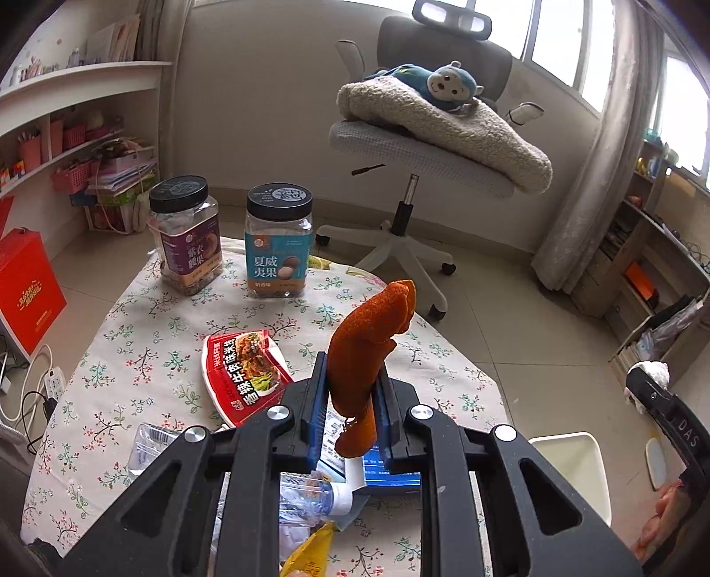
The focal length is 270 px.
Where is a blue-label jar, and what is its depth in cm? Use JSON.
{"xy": [278, 244], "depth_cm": 35.7}
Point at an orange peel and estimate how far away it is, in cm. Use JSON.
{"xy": [368, 355], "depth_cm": 9.2}
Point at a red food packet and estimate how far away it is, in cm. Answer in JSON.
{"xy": [244, 369], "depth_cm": 26.6}
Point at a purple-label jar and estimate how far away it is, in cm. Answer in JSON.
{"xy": [187, 235], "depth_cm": 32.4}
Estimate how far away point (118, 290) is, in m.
0.670
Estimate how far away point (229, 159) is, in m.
1.069
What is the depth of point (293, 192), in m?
0.367
